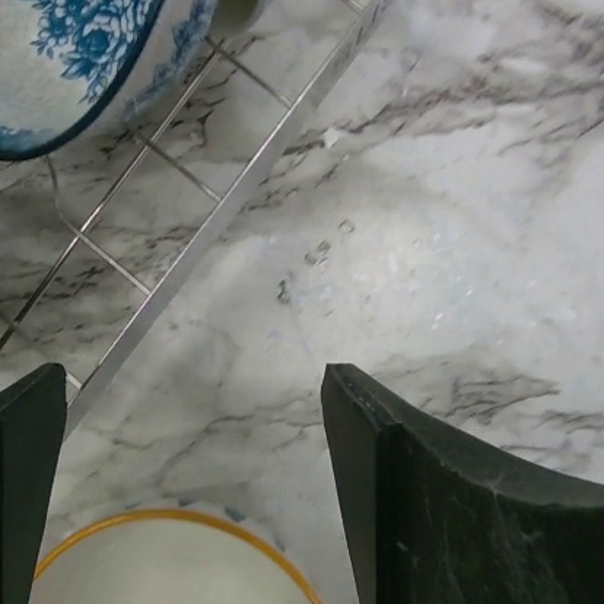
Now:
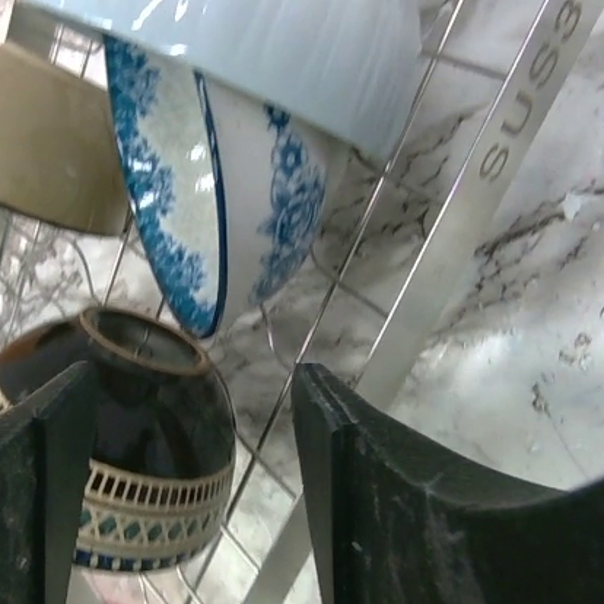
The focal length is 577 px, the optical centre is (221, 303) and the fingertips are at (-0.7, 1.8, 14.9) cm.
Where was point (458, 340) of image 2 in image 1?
[222, 237]
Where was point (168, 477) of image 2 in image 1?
out of view
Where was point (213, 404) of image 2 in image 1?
out of view
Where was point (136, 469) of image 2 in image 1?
out of view
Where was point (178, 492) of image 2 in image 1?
out of view
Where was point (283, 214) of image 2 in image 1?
[191, 26]
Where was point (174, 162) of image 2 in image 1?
out of view
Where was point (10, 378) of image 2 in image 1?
out of view
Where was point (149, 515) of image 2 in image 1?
out of view
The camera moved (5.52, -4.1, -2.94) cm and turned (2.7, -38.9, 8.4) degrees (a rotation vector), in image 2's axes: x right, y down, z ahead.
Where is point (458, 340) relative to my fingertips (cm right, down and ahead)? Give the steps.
Match in image 1: (222, 237)
Lens distortion: small
Without the rotation = (222, 237) rotated by (-2.7, 38.9, -8.4) degrees = (673, 217)
Parallax in x = 673 - 458 = 215 px
Pixels from centre = 673 - 221 = 452 px
Depth = (focal length * move right - pixels from centre * move ahead) / parallax = (577 * 5.52 - 452 * (-2.94)) / 215 = (3185.04 - (-1328.88)) / 215 = 4513.92 / 215 = 21.0 cm
Right of the camera = (x - centre x) * depth / focal length = (458 - 221) * 21.0 / 577 = 8.6 cm
Down from the camera = (y - centre y) * depth / focal length = (340 - 303) * 21.0 / 577 = 1.3 cm
From the fingertips = (right, down, depth) - fingertips = (8.6, 1.3, 21.0) - (-0.7, 1.8, 14.9) = (9.3, -0.5, 6.1) cm
Between the fingers? no
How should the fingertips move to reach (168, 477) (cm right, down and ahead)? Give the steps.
Match in image 1: out of view, so can't triangulate
Depth by eye ~ 18.5 cm
Right of the camera = (x - centre x) * depth / focal length = (168 - 221) * 18.5 / 577 = -1.7 cm
Down from the camera = (y - centre y) * depth / focal length = (477 - 303) * 18.5 / 577 = 5.6 cm
From the fingertips = (right, down, depth) - fingertips = (-1.7, 5.6, 18.5) - (-0.7, 1.8, 14.9) = (-1.0, 3.8, 3.6) cm
Between the fingers? no
